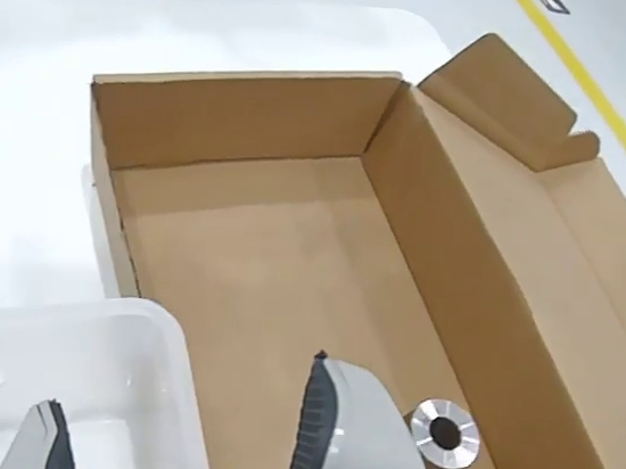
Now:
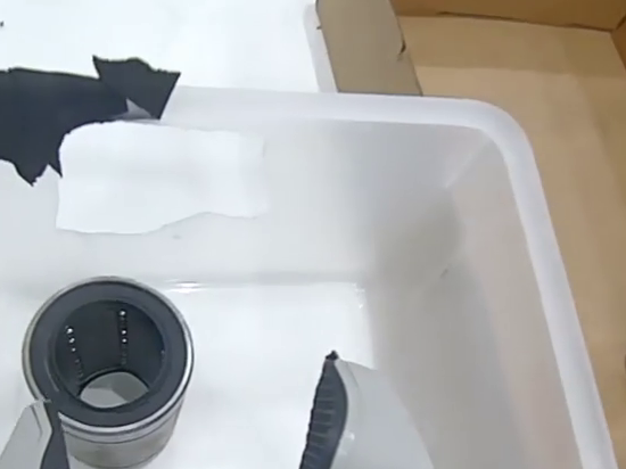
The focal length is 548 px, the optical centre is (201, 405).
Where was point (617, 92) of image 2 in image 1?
[364, 211]
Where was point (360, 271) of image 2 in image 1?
[114, 405]
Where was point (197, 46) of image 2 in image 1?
out of view
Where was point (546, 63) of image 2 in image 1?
[300, 193]
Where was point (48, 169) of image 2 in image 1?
out of view
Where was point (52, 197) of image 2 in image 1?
out of view
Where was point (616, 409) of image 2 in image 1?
out of view
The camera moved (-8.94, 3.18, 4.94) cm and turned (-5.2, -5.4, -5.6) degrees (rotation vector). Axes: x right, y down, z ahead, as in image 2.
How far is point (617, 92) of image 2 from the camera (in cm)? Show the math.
Match in image 1: (364, 211)
Lens distortion: too large to triangulate
Depth by eye ≈ 31.5 cm
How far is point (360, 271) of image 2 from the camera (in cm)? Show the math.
Match in image 1: (114, 405)
Lens distortion: small
Corrected for the turn = (114, 405) rotated by (5.2, 5.4, 5.6) degrees = (169, 349)
Disparity in x = 169 - 360 = -191 px
Pixels from centre = 169 - 201 = -32 px
Depth = (focal length · move right - pixels from centre · move ahead) / disparity = (548 · (-8.94) - (-32) · 4.94) / (-191) = (-4899.12 - (-158.08)) / (-191) = -4741.04 / (-191) = 24.8 cm
